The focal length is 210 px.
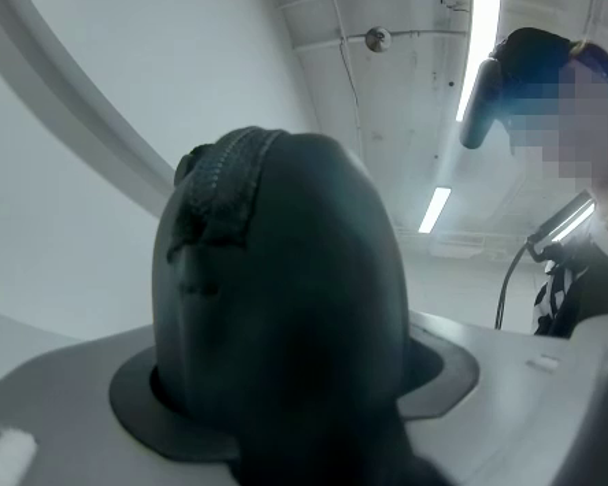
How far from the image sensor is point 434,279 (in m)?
3.432

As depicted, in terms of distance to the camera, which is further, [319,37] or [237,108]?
[319,37]

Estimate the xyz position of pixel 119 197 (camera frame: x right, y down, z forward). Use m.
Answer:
(-0.727, -0.153, 0.641)

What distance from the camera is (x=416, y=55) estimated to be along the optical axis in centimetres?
123.8

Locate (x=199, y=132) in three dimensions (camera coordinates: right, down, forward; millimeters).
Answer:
(-469, -480, 772)

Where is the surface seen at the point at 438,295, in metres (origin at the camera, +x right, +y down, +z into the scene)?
(2.351, 0.974, 3.285)

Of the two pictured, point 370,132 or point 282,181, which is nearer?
point 282,181

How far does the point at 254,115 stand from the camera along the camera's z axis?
3.620 ft

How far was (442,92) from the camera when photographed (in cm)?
148.6

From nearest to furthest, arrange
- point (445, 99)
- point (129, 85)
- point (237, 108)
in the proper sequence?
point (129, 85), point (237, 108), point (445, 99)

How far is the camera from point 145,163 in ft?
2.291

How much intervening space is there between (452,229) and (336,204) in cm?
432.5

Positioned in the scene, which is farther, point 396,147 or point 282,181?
point 396,147

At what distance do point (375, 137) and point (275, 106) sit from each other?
59.24 inches

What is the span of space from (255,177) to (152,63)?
3.018 feet

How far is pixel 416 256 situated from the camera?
3.729m

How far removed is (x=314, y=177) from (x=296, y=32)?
7.219 feet

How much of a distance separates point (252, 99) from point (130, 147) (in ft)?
2.556

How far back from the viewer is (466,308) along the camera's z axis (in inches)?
118.84

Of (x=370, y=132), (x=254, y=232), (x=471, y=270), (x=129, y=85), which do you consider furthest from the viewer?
(x=471, y=270)

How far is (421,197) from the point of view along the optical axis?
3037 mm

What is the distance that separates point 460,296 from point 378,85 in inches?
140.27

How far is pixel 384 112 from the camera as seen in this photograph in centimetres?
193.5
